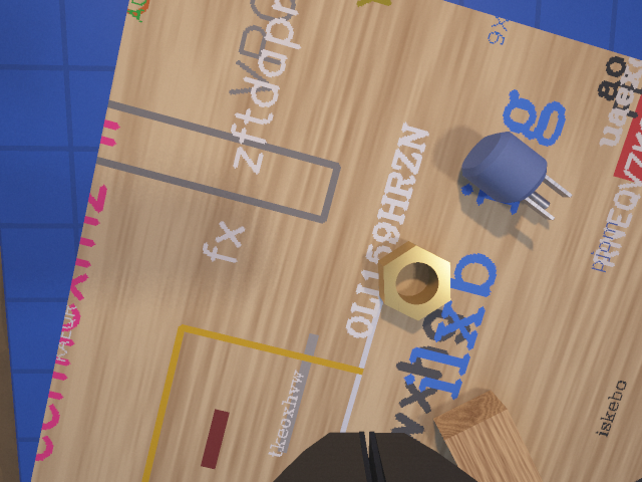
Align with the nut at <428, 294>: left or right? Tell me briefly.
Right, that's it.
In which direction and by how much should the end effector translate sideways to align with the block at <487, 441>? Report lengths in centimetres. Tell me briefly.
Estimate: 7.2 cm to the right.
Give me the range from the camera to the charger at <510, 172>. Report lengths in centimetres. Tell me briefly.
Estimated at 19.4 cm.
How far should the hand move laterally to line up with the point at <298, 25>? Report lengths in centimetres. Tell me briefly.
Maybe 2.2 cm to the left.
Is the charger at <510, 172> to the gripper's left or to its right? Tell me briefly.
Easy: right.
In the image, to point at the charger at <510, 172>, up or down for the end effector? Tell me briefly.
Up from the camera's view.
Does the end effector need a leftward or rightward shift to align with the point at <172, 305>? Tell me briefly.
Left, judging by the image.
